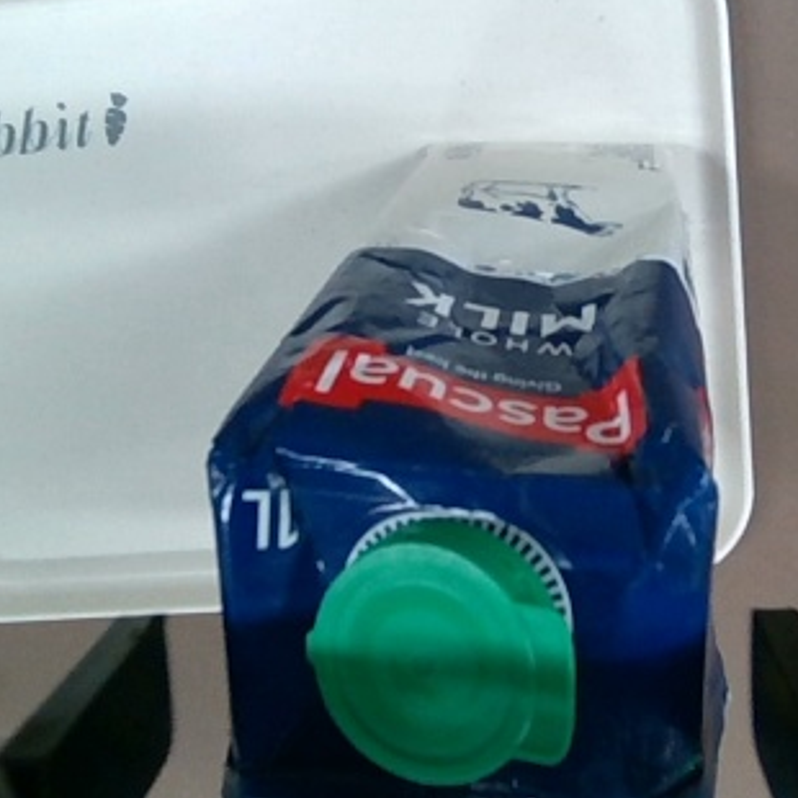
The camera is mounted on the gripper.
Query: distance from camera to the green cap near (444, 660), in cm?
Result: 12.2 cm from the camera.
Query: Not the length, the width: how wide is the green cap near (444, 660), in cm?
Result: Best guess: 3.2 cm.
